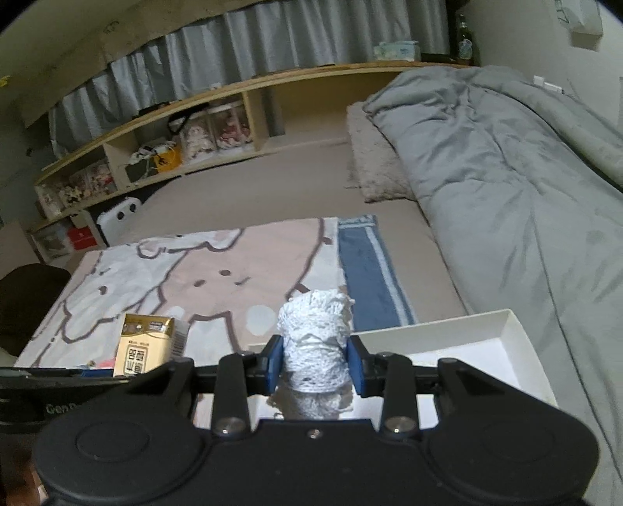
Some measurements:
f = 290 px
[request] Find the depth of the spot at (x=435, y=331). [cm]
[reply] 31.0 centimetres.
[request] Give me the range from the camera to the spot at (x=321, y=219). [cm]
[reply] Looks like 60.6 centimetres.
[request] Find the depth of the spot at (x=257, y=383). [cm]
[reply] Around 9.6 centimetres.
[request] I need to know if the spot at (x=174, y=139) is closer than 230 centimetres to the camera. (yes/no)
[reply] Yes.
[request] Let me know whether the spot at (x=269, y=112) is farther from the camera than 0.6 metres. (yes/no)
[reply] Yes.
